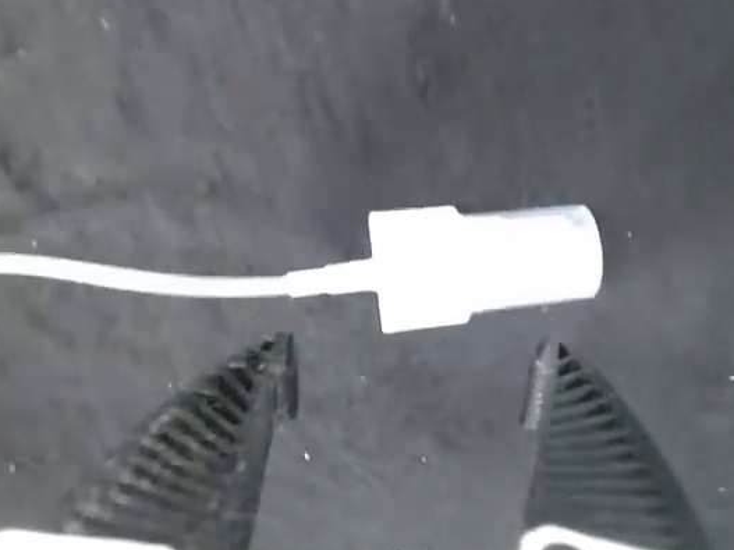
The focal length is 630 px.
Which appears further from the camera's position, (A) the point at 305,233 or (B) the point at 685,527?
(A) the point at 305,233

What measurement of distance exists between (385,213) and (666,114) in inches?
2.29

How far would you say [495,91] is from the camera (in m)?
0.121

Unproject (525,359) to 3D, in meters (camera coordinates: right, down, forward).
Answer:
(0.038, 0.020, 0.151)

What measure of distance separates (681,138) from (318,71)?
0.073m

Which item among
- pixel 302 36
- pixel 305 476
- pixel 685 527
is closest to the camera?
pixel 685 527

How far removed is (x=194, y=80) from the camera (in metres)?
0.121

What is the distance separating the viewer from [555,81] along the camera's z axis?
0.394 ft

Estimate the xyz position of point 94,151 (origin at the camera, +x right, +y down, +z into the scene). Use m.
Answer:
(-0.056, -0.025, 0.128)

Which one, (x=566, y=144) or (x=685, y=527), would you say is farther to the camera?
(x=566, y=144)

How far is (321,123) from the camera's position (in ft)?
0.408

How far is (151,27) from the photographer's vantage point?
0.117 metres

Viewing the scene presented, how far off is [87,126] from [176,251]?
3.1cm

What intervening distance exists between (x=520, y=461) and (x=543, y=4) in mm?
111

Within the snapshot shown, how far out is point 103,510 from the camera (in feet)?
0.285

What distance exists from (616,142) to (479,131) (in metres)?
0.027

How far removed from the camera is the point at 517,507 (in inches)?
6.84

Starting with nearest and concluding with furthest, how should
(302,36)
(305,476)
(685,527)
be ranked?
1. (685,527)
2. (302,36)
3. (305,476)

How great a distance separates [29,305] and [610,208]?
13.1 cm

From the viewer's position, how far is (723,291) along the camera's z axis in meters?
0.142

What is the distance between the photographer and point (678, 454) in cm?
16.5

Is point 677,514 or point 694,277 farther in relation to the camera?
point 694,277

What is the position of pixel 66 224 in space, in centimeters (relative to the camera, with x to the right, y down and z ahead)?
(-6.5, -1.1, 13.6)
